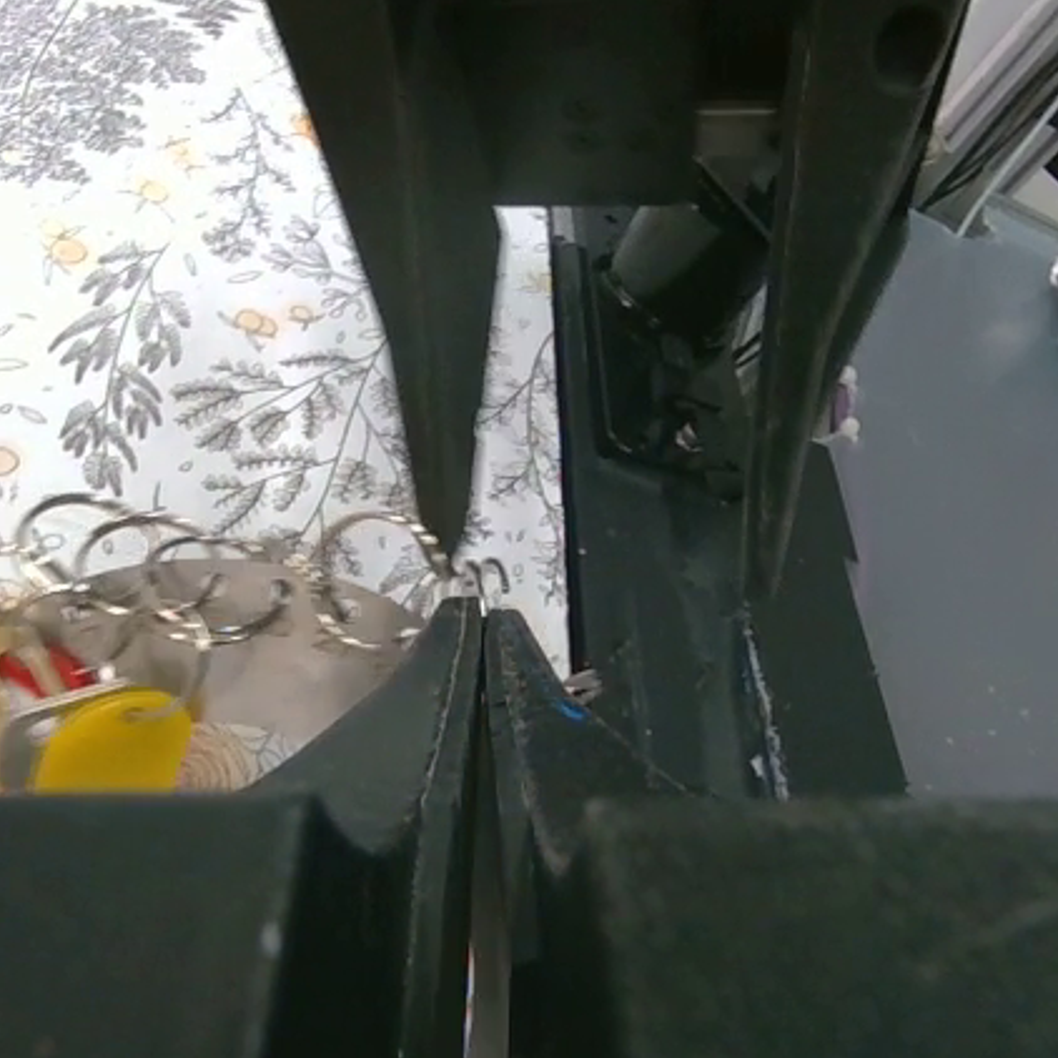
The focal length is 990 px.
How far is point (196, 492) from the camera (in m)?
0.277
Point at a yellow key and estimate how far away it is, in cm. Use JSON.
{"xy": [119, 745], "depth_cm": 15.2}
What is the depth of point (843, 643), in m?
0.354
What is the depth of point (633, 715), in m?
0.297
